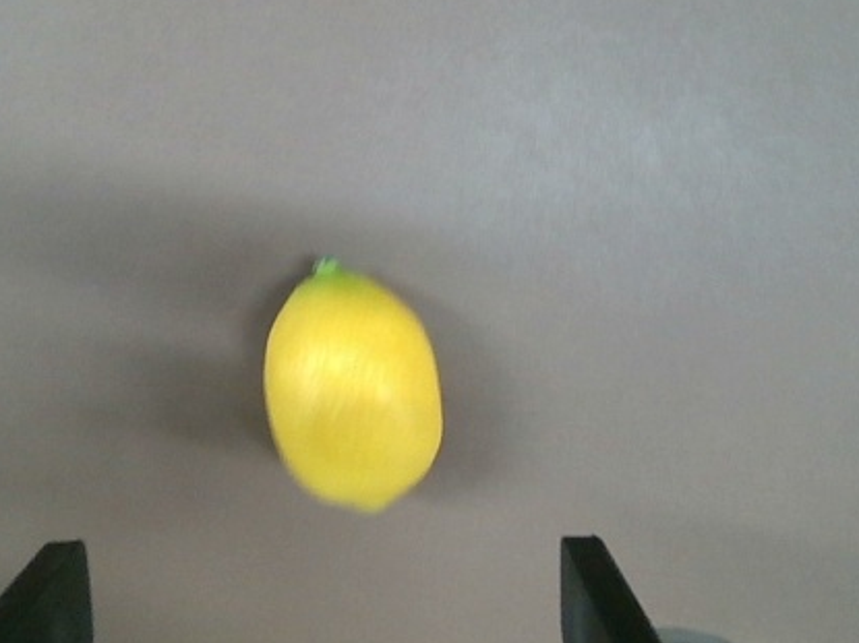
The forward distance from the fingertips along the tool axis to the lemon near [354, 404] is 4.0 in.
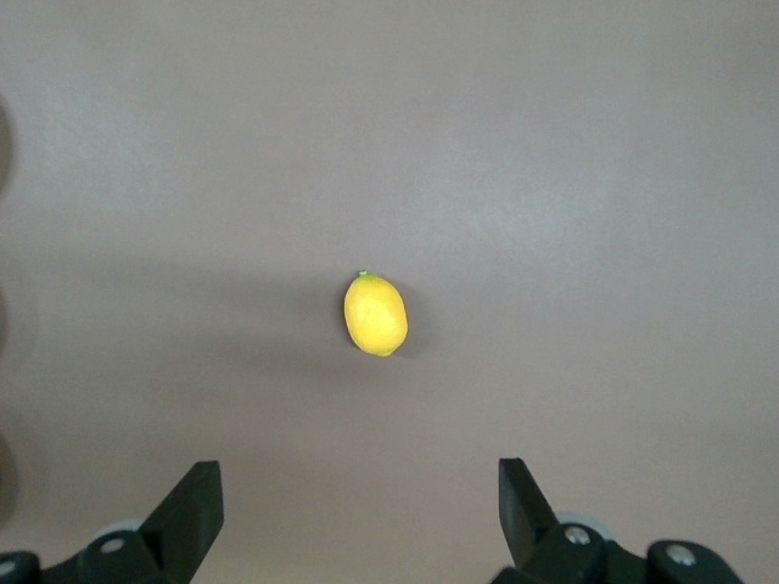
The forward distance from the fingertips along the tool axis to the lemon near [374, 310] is 12.1 in.
